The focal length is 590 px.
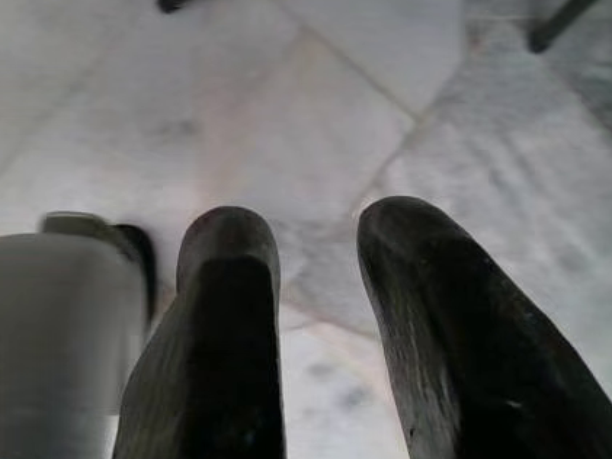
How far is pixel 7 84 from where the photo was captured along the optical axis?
23.07 inches

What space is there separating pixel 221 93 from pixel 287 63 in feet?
0.263

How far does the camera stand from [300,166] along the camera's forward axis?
64.9 centimetres

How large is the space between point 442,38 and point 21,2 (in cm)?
46.4

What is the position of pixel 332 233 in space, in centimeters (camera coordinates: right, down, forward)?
(2.8, 0.4, 65.8)

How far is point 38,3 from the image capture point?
0.590 m

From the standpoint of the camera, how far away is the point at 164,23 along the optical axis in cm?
61.6

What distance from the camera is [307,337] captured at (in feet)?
2.145

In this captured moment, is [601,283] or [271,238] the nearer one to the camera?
[271,238]

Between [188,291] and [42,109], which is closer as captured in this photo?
[188,291]

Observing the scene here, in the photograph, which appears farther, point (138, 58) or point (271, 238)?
point (138, 58)

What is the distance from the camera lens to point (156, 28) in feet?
2.015

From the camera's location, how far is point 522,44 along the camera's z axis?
70.4cm

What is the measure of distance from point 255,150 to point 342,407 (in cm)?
29.9

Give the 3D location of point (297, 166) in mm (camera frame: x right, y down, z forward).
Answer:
(-11, -70, 649)

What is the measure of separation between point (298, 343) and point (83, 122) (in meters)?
0.332

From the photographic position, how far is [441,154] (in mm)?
685

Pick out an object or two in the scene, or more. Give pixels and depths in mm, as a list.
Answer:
- tiled floor [80, 45]: 599 mm
